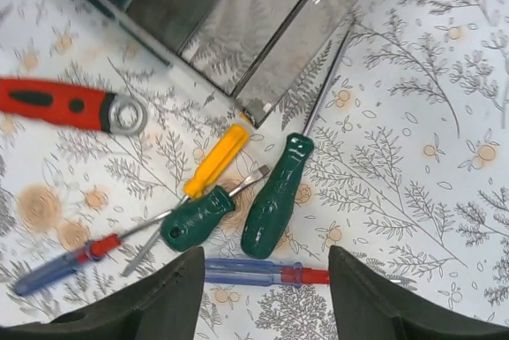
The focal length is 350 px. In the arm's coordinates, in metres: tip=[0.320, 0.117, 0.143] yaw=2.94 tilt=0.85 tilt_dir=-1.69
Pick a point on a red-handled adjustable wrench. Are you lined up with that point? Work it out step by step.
Red-handled adjustable wrench: at (66, 104)
Spot straight below the gripper: (281, 232)
Gap right in the picture ≈ -0.176 m
Gap up in the picture ≈ 0.101 m
Picture right, in the arm's axes = (cos(yaw), sin(yaw)) = (cos(2.94), sin(2.94)) = (-0.980, 0.200)
Picture up, in the arm's axes = (-sin(yaw), cos(yaw)) = (-0.200, -0.980)
Move = gap right × picture right + gap up × picture up = -0.176 × (-0.980, 0.200) + 0.101 × (-0.200, -0.980) = (0.152, -0.134) m
Goal = tip + move = (0.320, 0.117) + (0.152, -0.134) = (0.472, -0.017) m
Distance to move = √(0.152² + (-0.134)²) = 0.203 m
Lined up (within 0.02 m)? 0.203 ≥ 0.02, so no
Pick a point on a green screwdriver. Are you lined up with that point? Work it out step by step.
Green screwdriver: at (270, 215)
Spot straight below the gripper: (281, 232)
Gap right in the picture ≈ -0.008 m
Gap up in the picture ≈ 0.014 m
Picture right, in the arm's axes = (cos(yaw), sin(yaw)) = (cos(2.94), sin(2.94)) = (-0.980, 0.200)
Picture up, in the arm's axes = (-sin(yaw), cos(yaw)) = (-0.200, -0.980)
Move = gap right × picture right + gap up × picture up = -0.008 × (-0.980, 0.200) + 0.014 × (-0.200, -0.980) = (0.005, -0.015) m
Goal = tip + move = (0.320, 0.117) + (0.005, -0.015) = (0.325, 0.102) m
Distance to move = √(0.005² + (-0.015)²) = 0.016 m
Lined up (within 0.02 m)? 0.016 < 0.02, so yes
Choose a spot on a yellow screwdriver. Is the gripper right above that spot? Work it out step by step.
Yellow screwdriver: at (227, 148)
Spot straight below the gripper: (281, 232)
Gap right in the picture ≈ -0.042 m
Gap up in the picture ≈ 0.063 m
Picture right, in the arm's axes = (cos(yaw), sin(yaw)) = (cos(2.94), sin(2.94)) = (-0.980, 0.200)
Picture up, in the arm's axes = (-sin(yaw), cos(yaw)) = (-0.200, -0.980)
Move = gap right × picture right + gap up × picture up = -0.042 × (-0.980, 0.200) + 0.063 × (-0.200, -0.980) = (0.029, -0.070) m
Goal = tip + move = (0.320, 0.117) + (0.029, -0.070) = (0.349, 0.047) m
Distance to move = √(0.029² + (-0.070)²) = 0.076 m
Lined up (within 0.02 m)? 0.076 ≥ 0.02, so no
